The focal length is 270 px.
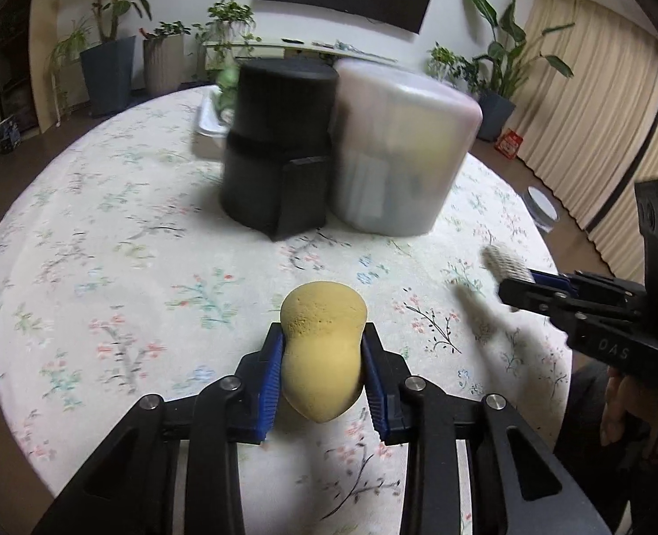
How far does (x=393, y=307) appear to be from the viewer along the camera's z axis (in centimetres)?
17.8

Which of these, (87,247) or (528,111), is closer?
(87,247)

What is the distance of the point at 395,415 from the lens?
0.067m

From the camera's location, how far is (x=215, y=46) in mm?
1138

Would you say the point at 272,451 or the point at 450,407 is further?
the point at 272,451

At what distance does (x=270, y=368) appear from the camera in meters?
0.083

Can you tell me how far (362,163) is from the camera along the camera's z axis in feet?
0.572

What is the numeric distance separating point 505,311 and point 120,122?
0.521 metres

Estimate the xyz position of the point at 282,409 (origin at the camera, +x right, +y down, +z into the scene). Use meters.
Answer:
(-0.023, 0.072, 0.123)

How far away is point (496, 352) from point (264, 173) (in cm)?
20.9

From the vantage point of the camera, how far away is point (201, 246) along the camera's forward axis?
0.566 feet

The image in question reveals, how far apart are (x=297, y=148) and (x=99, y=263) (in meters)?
0.159

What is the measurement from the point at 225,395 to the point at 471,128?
0.692 feet

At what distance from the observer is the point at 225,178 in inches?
7.08

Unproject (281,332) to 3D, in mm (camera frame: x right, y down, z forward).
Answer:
(-19, 26, 106)

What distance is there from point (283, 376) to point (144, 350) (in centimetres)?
8.9

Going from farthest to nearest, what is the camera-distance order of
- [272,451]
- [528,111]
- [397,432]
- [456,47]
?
[528,111] → [456,47] → [272,451] → [397,432]

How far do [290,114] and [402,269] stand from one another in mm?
135

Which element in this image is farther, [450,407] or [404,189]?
[404,189]

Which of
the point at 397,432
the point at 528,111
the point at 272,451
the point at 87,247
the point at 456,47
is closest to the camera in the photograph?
the point at 397,432

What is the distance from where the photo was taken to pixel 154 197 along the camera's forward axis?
0.190 meters

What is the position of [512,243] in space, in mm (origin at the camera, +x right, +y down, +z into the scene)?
(219, -27, 271)

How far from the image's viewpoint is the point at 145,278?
0.480 ft
